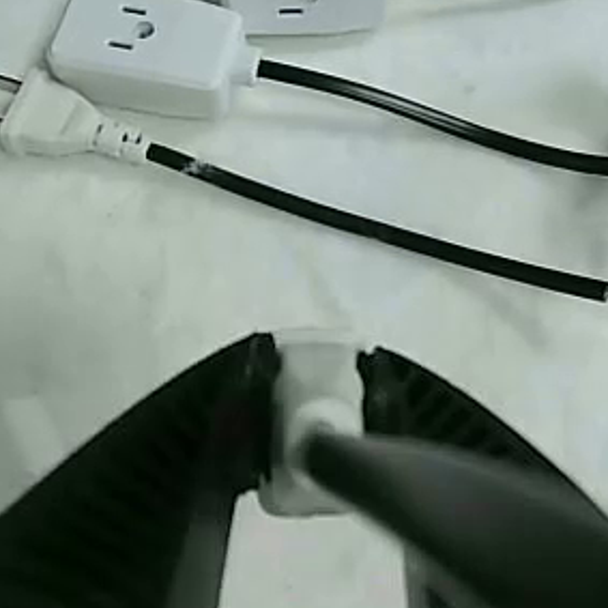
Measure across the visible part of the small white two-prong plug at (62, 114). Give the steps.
True size ≈ 2.0 cm
Opposite edges: (37, 156), (77, 92)
Size in pixels = √((77 − 37)² + (156 − 92)²) = 75 px
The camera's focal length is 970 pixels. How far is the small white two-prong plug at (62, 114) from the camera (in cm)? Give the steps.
Distance = focal length × true size / size in pixels = 970 × 2.0 / 75 = 25.9 cm
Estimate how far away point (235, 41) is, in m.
0.268
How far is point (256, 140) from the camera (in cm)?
27.8
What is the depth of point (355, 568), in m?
0.229
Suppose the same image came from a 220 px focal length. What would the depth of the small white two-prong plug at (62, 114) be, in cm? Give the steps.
Distance = focal length × true size / size in pixels = 220 × 2.0 / 75 = 5.9 cm
